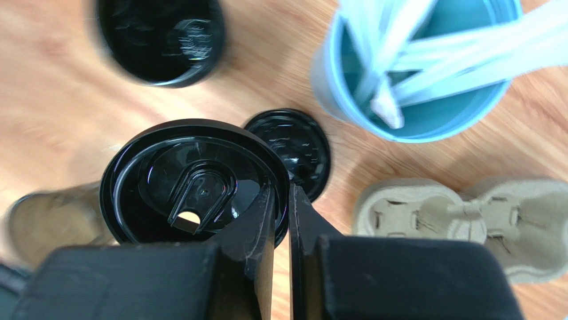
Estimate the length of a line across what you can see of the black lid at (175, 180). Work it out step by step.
Actual size ≈ 8.9 cm
Edge pixels: (102, 179), (288, 183)
Size in the image = sqrt((288 - 102)^2 + (183 - 179)^2) = 186 px
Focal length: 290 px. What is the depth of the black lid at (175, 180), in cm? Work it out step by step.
Depth = focal length * actual size / size in the image = 290 * 8.9 / 186 = 13.9 cm
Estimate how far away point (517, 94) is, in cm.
30.9
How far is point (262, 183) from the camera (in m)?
0.152
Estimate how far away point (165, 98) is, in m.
0.320
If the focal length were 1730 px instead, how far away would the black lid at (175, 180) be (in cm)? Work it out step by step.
Depth = focal length * actual size / size in the image = 1730 * 8.9 / 186 = 82.8 cm
